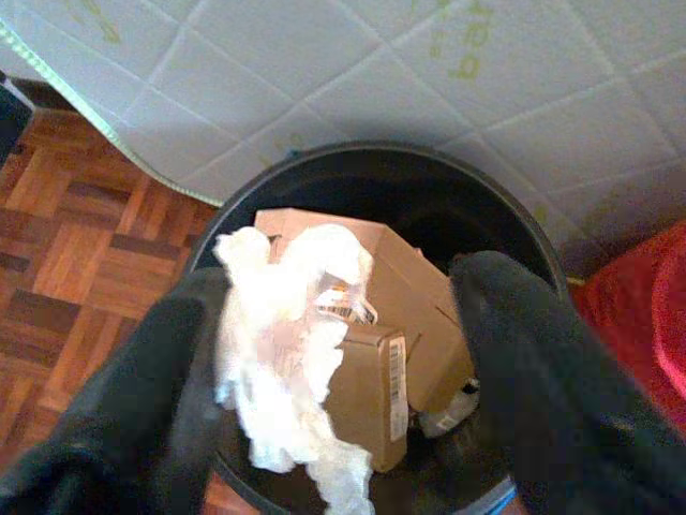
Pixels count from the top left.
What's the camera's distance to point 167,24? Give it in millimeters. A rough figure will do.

~333mm.

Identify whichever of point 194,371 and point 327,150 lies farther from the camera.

Point 327,150.

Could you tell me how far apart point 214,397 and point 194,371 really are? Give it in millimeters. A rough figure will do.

~13mm.

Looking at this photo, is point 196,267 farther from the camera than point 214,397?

Yes.

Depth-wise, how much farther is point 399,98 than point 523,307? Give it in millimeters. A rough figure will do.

~271mm.

